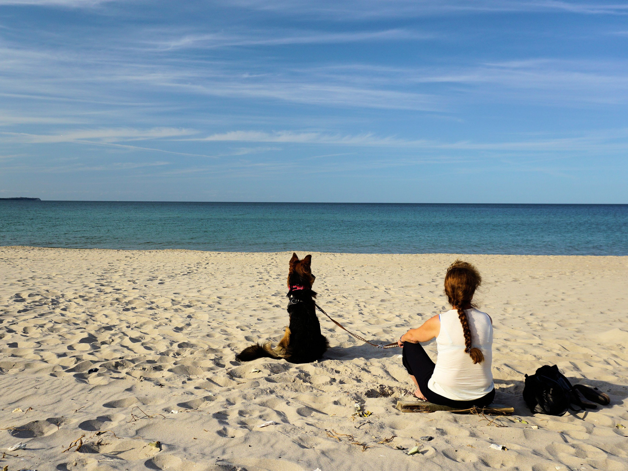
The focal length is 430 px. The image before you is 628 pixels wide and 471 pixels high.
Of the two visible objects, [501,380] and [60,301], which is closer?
[501,380]

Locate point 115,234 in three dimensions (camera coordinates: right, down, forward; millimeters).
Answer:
(-13404, -34, 28051)

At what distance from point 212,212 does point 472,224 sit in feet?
151

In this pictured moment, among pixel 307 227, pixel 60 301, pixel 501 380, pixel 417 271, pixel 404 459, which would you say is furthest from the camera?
pixel 307 227

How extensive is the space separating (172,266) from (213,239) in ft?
49.0

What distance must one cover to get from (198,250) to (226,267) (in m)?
7.94

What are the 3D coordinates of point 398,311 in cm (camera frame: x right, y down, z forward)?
(146, 133, 757)

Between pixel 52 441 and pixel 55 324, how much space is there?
11.8 feet

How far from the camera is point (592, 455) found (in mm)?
2950

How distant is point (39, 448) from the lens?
8.51ft

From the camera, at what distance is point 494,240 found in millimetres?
28833

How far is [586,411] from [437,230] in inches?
1362

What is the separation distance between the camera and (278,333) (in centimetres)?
603

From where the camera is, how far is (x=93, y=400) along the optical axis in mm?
3509

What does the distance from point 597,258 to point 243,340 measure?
17.3 metres

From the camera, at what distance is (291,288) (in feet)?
15.3

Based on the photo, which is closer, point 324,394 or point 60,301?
point 324,394

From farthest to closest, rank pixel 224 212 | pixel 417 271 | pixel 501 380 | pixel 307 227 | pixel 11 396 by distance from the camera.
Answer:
pixel 224 212 > pixel 307 227 > pixel 417 271 > pixel 501 380 > pixel 11 396

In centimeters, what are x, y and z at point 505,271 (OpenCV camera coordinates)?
(576, 111, 1329)

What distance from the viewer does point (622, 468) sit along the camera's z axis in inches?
109

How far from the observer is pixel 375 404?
12.3ft

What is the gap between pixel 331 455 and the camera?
2.79m

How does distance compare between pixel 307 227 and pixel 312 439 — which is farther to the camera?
pixel 307 227
